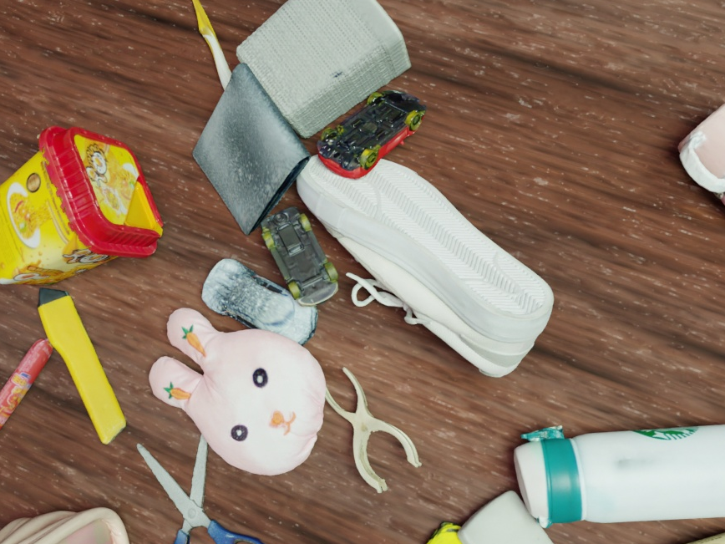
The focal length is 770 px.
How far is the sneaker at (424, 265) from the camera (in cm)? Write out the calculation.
Opposite edges: (301, 169), (525, 357)
Real size across the line of sight ~ 23.5 cm
Size in pixels = sqrt((525 - 301)**2 + (357 - 169)**2) = 292 px
Distance = focal length * real size / size in pixels = 770 * 23.5 / 292 = 62.0 cm
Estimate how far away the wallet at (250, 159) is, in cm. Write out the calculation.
Opposite edges: (239, 64), (248, 234)
Real size across the line of sight ~ 14.3 cm
Size in pixels = sqrt((248 - 239)**2 + (234 - 64)**2) = 170 px
Distance = focal length * real size / size in pixels = 770 * 14.3 / 170 = 64.8 cm
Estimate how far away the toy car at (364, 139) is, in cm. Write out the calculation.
Opposite edges: (329, 169), (414, 96)
Real size across the line of sight ~ 9.4 cm
Size in pixels = sqrt((414 - 329)**2 + (169 - 96)**2) = 112 px
Distance = focal length * real size / size in pixels = 770 * 9.4 / 112 = 64.6 cm
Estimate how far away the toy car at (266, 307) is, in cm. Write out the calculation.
Opposite edges: (207, 275), (312, 336)
Real size across the line of sight ~ 10.4 cm
Size in pixels = sqrt((312 - 207)**2 + (336 - 275)**2) = 121 px
Distance = focal length * real size / size in pixels = 770 * 10.4 / 121 = 66.2 cm
